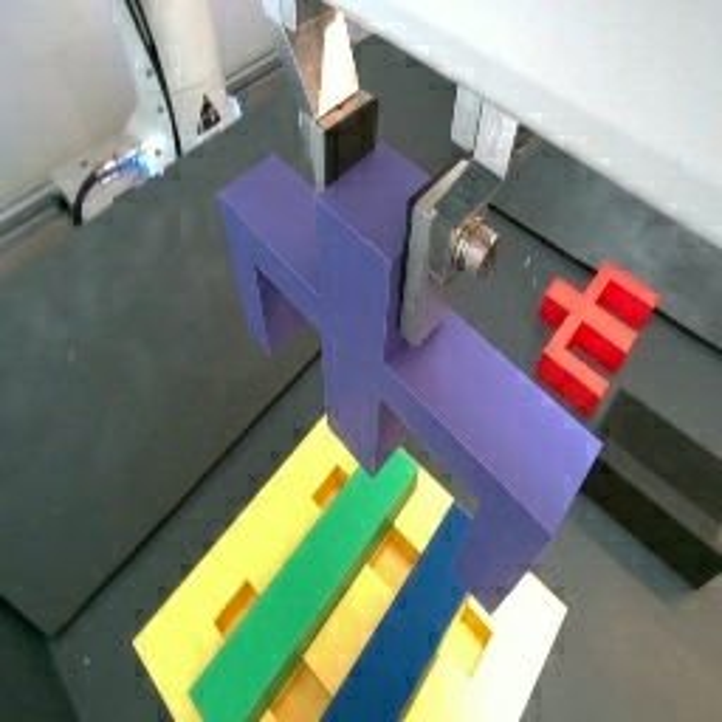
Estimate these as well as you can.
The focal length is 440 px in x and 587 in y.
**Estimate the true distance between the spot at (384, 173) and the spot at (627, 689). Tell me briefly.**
Around 0.379 m, point to point.

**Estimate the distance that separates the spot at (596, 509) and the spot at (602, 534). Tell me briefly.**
About 0.019 m apart.

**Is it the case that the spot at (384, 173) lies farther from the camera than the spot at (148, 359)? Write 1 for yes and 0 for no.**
0

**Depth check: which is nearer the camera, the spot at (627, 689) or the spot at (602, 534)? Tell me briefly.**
The spot at (627, 689), by the look of it.

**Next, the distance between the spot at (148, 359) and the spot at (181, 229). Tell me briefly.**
Somewhere around 0.100 m.

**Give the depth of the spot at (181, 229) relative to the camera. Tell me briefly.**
0.429 m or so.

